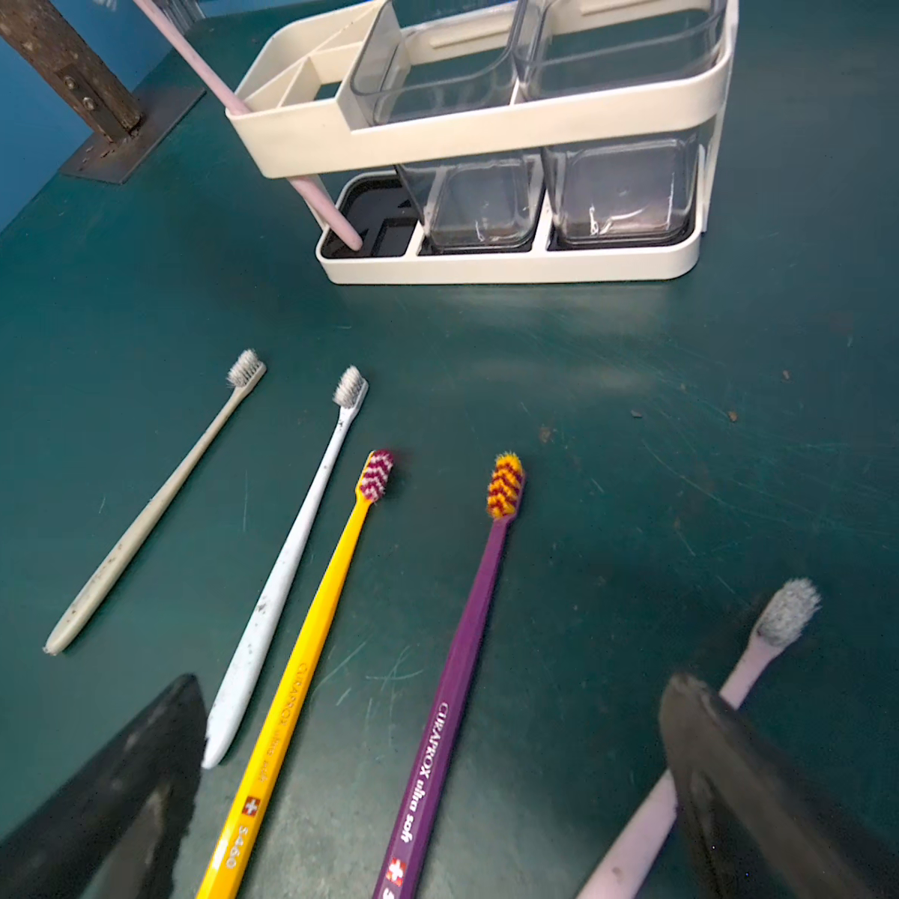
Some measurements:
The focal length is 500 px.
how far in front of the tool tip is the yellow toothbrush located at (254,794), along the approach
53 mm
How far does the white toothbrush located at (249,369) sit from the gripper fingertips?
263 mm
Compared with the jaws, is the pink brush located at (634,859) on the left or the right?
right
As viewed from the wrist camera, by how much is the pink brush located at (634,859) above or below the gripper's line?
99 mm down
